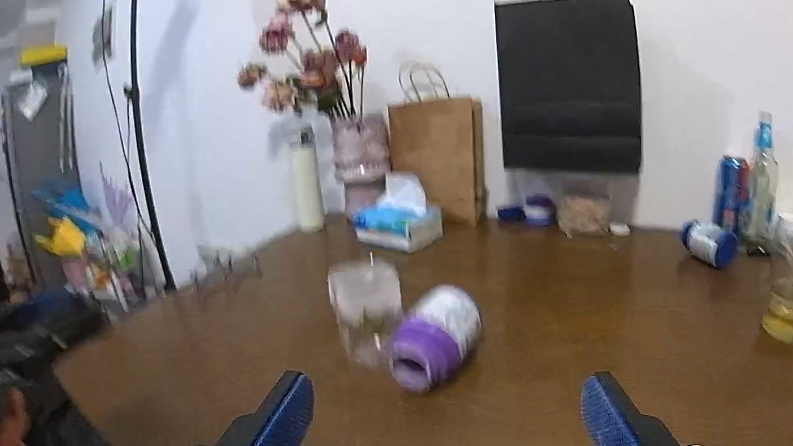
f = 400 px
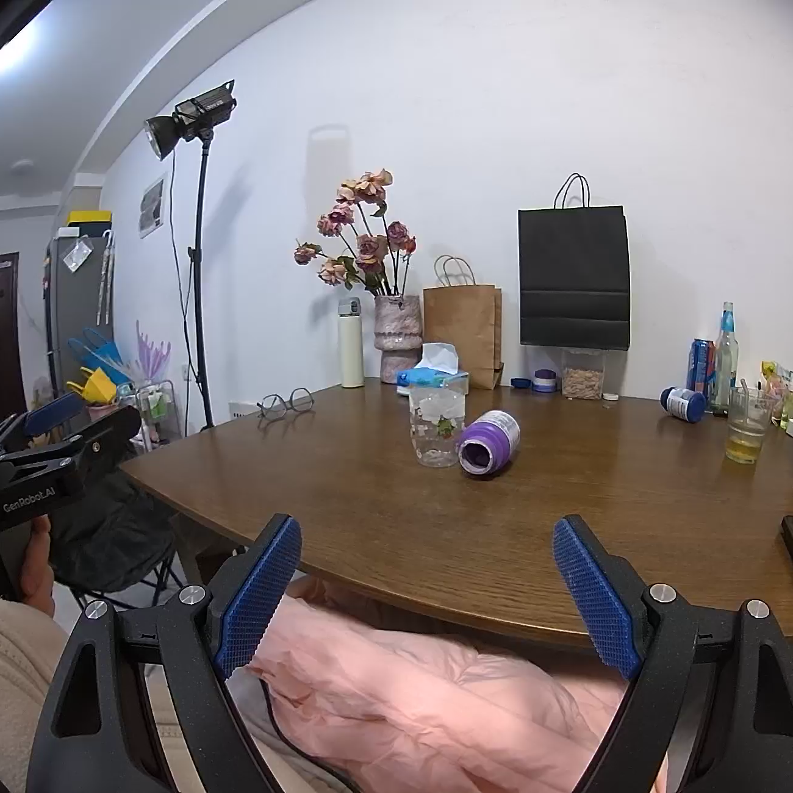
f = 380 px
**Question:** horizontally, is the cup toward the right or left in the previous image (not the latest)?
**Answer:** right

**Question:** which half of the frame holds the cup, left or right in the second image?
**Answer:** right

